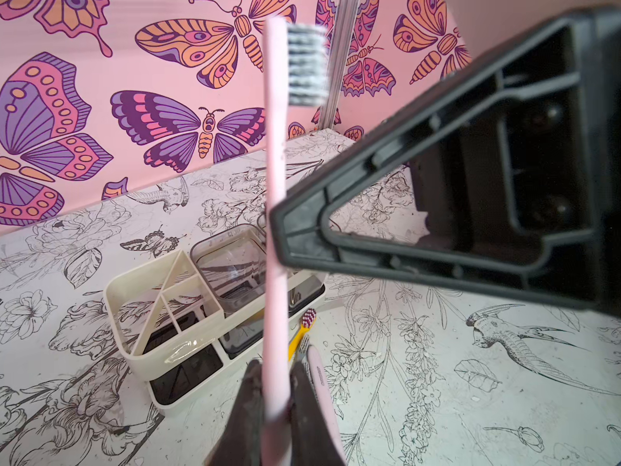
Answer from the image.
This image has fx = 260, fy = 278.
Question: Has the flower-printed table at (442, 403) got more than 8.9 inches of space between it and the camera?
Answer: yes

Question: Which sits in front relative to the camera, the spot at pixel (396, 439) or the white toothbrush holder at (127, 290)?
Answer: white toothbrush holder at (127, 290)

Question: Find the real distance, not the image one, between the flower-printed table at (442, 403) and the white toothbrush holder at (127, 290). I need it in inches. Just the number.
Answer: 13.1

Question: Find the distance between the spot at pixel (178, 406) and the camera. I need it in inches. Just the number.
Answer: 9.7

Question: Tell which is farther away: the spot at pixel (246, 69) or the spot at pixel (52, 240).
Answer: spot at pixel (246, 69)

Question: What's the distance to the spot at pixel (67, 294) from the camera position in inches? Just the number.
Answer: 11.6

